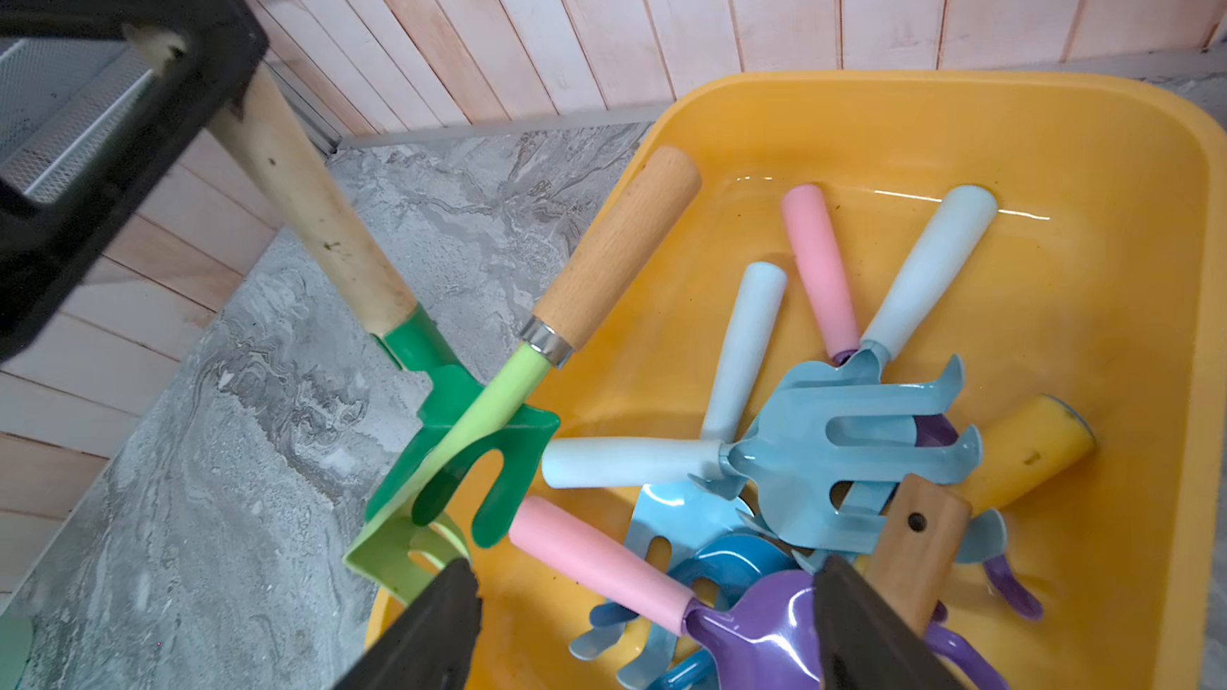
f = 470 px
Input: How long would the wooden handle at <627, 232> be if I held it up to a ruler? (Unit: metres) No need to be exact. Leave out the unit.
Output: 0.06
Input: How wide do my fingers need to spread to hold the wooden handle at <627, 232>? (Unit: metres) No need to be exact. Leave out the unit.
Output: 0.02
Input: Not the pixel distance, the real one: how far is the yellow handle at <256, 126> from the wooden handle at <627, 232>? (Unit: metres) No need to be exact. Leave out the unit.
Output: 0.09
